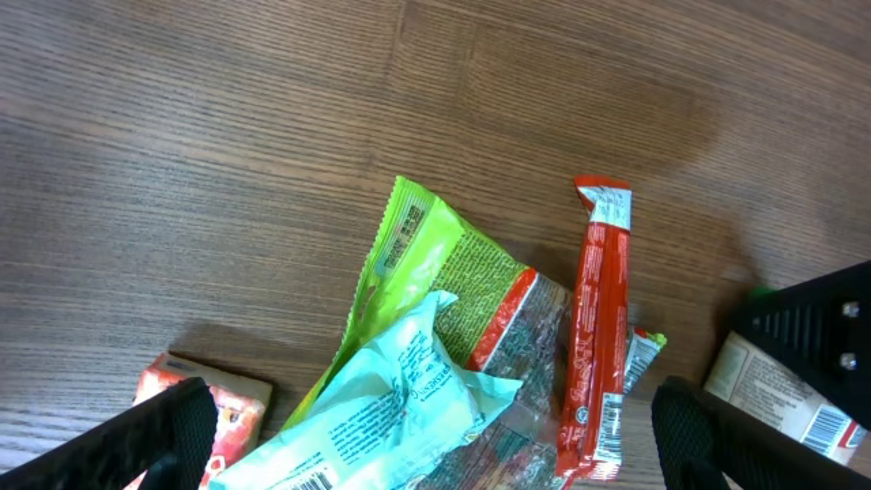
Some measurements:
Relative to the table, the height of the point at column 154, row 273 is 0.0 centimeters.
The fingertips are 13.2 centimeters off the table.
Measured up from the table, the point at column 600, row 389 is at 4.1 centimeters.
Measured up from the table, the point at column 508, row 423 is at 2.4 centimeters.
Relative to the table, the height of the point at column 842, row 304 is 8.2 centimeters.
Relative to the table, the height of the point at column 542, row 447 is 2.9 centimeters.
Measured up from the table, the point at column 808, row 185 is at 0.0 centimeters.
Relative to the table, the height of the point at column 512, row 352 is 2.0 centimeters.
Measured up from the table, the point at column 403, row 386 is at 5.0 centimeters.
